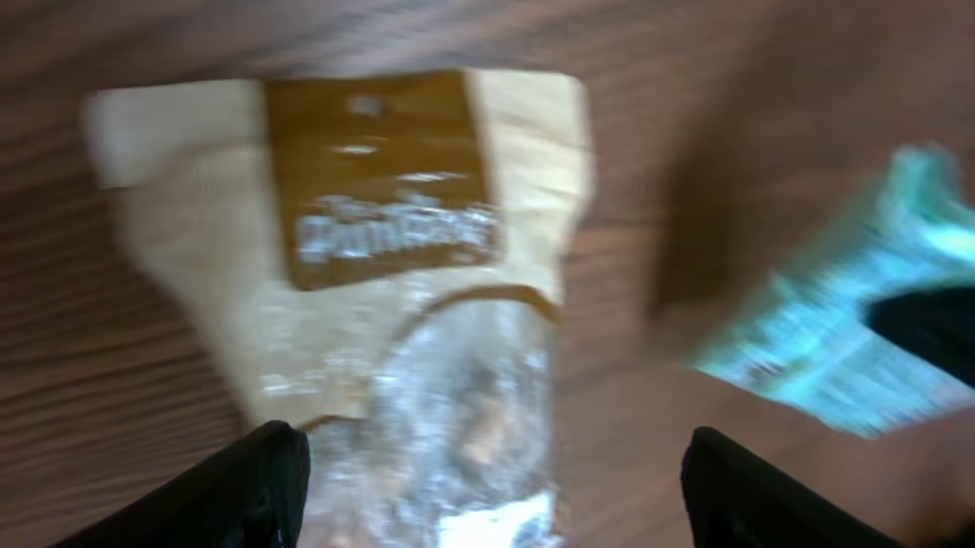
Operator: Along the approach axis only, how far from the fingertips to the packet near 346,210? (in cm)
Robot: approx. 7.2 cm
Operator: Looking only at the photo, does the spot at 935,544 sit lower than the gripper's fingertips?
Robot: yes
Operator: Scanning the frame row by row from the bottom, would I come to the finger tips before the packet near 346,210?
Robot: yes
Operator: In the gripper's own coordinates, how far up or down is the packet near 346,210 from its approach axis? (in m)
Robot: 0.024 m up
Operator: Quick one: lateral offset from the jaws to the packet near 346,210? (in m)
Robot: 0.042 m left
